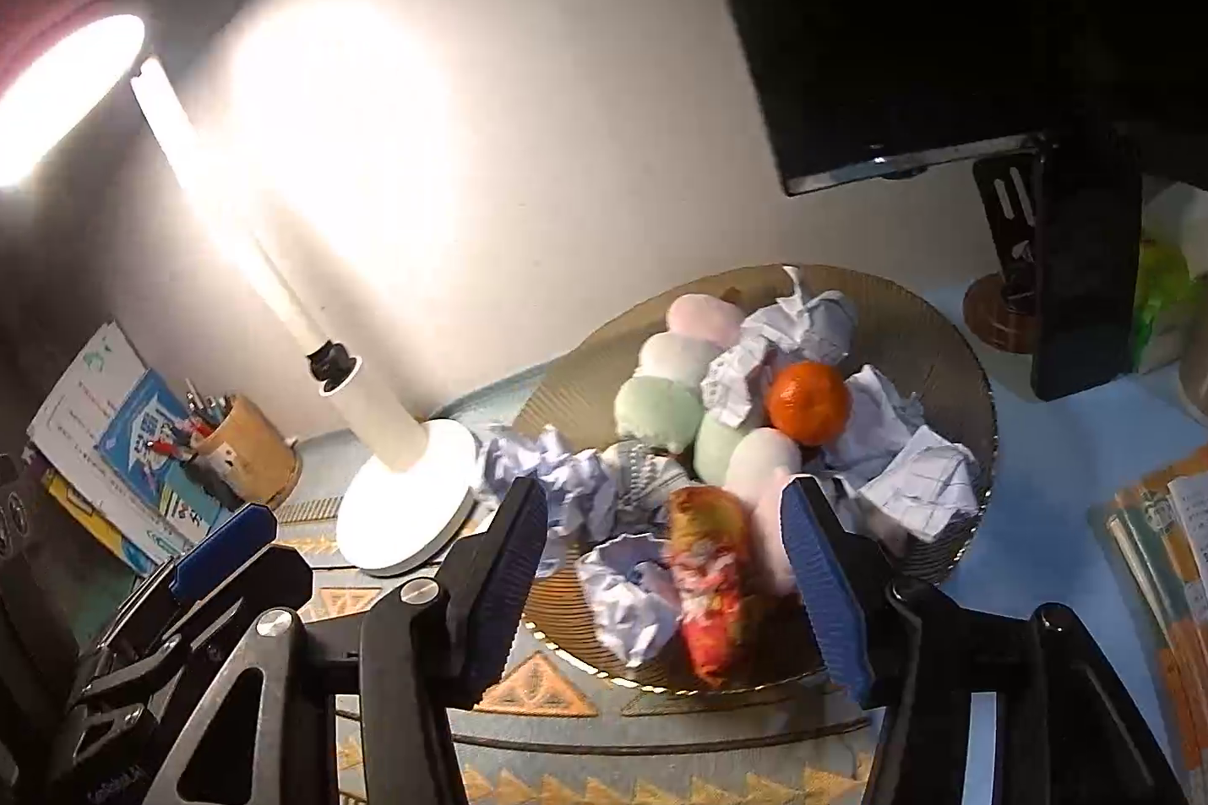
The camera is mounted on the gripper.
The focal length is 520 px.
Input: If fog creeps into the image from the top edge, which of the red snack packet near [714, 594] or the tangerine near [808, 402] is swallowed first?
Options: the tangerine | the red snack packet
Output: the tangerine
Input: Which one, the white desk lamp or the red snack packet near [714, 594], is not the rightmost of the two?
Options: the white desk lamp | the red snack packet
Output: the white desk lamp
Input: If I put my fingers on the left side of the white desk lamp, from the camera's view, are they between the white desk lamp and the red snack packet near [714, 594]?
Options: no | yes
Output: no
